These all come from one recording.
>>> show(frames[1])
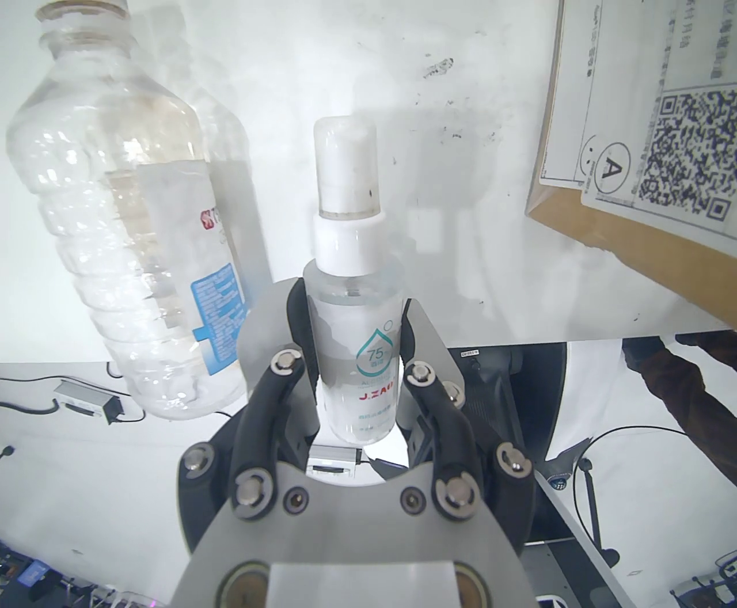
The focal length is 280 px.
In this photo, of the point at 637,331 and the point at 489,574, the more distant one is the point at 637,331.
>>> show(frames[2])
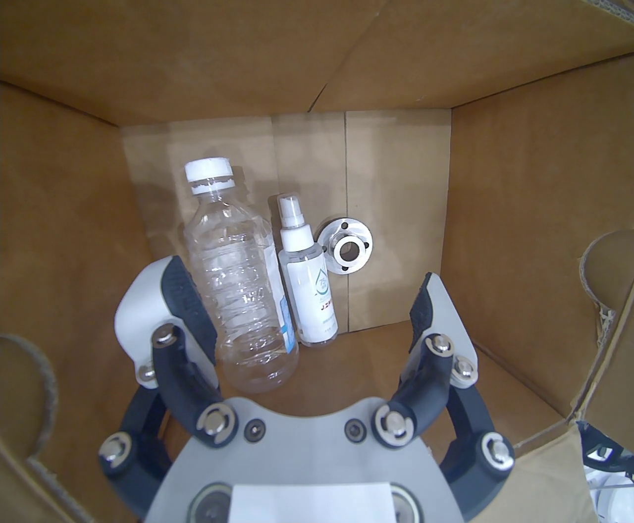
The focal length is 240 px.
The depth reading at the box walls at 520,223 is 175 millimetres.
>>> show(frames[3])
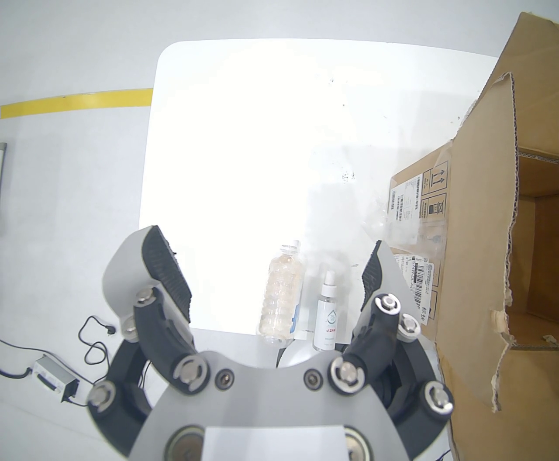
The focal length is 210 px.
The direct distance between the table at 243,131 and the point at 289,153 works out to 102 millimetres.
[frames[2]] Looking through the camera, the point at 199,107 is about 160 millimetres away.
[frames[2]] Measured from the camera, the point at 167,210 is 199 millimetres away.
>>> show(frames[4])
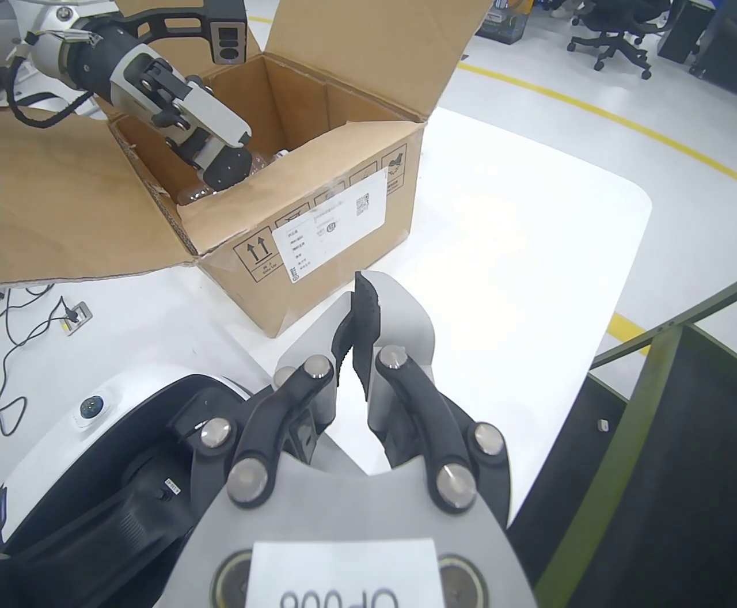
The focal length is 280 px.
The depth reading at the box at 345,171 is 232 millimetres.
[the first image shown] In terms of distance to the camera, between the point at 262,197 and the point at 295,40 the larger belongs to the point at 262,197.
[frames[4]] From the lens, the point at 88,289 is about 1124 millimetres away.
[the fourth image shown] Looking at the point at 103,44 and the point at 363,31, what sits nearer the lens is the point at 103,44.
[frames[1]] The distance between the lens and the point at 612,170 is 80 millimetres.
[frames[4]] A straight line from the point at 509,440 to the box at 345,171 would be 296 millimetres long.
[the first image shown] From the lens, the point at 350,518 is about 56 millimetres away.
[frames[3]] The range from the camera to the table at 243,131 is 410 millimetres.
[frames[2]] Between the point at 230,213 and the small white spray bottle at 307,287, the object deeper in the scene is the small white spray bottle at 307,287.
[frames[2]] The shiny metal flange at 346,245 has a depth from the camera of 232 millimetres.
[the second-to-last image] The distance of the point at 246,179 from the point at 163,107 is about 239 millimetres.
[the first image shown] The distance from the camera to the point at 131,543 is 1601 millimetres.
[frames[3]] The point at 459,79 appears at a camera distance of 377 millimetres.
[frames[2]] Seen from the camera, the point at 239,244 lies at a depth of 158 millimetres.
